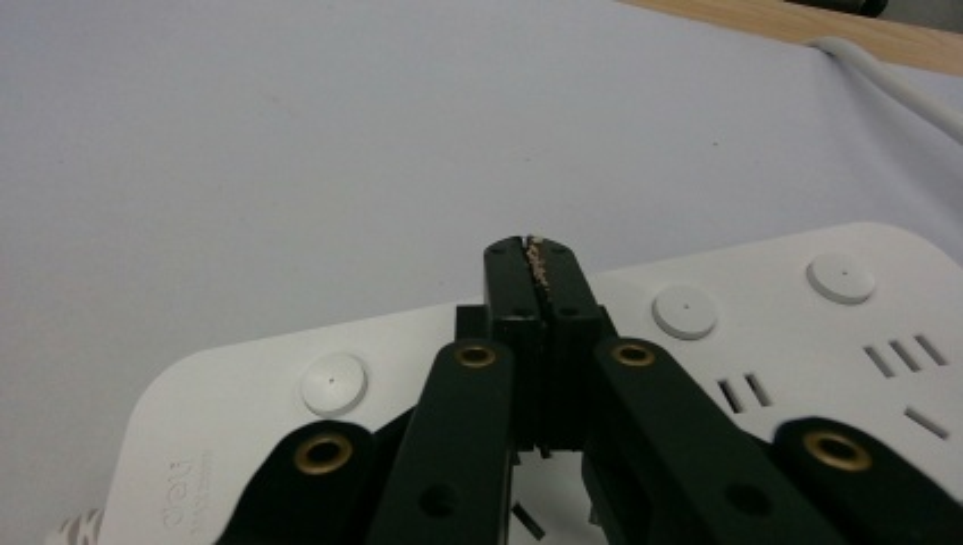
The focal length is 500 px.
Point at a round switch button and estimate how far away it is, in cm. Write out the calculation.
Location: (332, 380)
Edge pixels: (300, 386), (364, 386)
Span in the image = 364 - 300 = 64 px
True span: about 1.5 cm
Depth = focal length * true span / span in the image = 500 * 1.5 / 64 = 11.7 cm
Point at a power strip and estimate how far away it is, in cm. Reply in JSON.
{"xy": [807, 323], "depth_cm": 11.7}
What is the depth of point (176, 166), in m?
0.224
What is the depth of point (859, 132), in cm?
21.6
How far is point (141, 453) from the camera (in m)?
0.104
